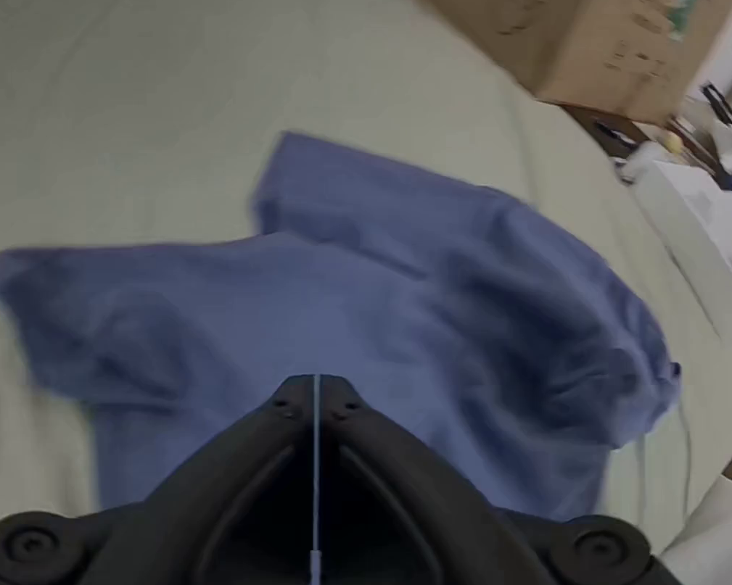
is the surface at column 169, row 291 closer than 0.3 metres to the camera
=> Yes
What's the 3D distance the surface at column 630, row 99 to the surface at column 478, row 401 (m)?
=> Around 0.800 metres, point to point.
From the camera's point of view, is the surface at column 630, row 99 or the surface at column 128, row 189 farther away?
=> That would be the surface at column 630, row 99.
